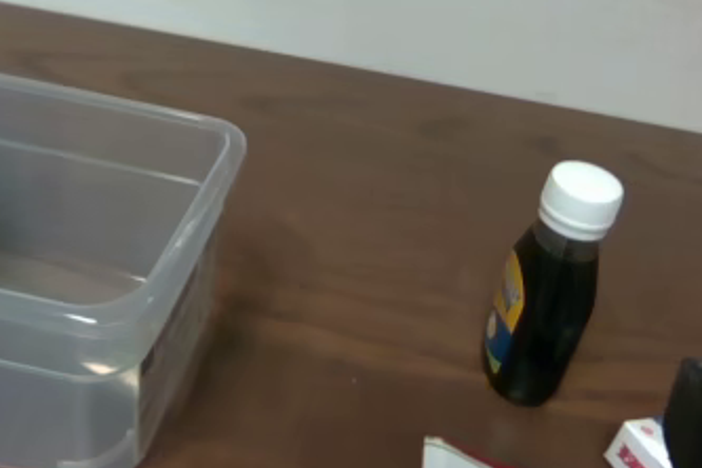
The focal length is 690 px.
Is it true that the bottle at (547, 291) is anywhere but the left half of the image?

yes

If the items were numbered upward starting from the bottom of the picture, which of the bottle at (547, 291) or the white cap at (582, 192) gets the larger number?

the white cap

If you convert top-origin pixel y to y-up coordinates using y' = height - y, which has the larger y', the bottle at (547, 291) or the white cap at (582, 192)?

the white cap

